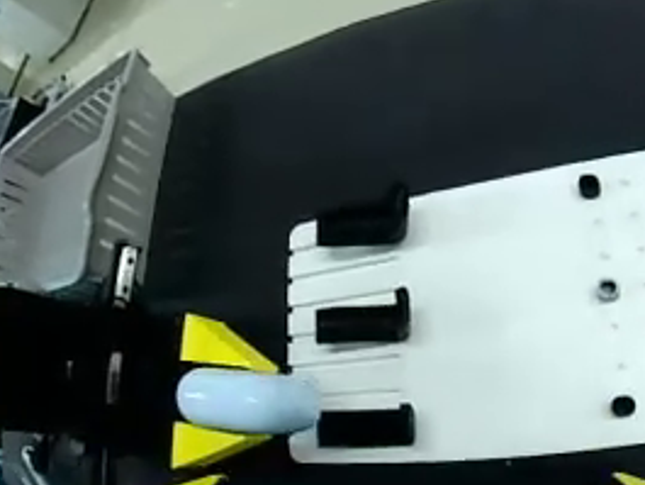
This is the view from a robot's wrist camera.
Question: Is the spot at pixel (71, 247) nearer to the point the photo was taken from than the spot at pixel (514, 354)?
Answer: No

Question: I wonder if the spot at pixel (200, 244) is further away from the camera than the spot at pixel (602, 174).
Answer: Yes

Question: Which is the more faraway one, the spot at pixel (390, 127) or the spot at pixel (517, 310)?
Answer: The spot at pixel (390, 127) is the farther one.

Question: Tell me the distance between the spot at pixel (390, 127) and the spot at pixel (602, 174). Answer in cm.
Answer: Roughly 15.2 centimeters.

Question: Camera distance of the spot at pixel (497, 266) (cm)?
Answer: I'd estimate 27.2 centimeters.

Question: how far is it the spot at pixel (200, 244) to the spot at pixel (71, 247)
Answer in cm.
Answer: Straight line: 24.0 centimeters.

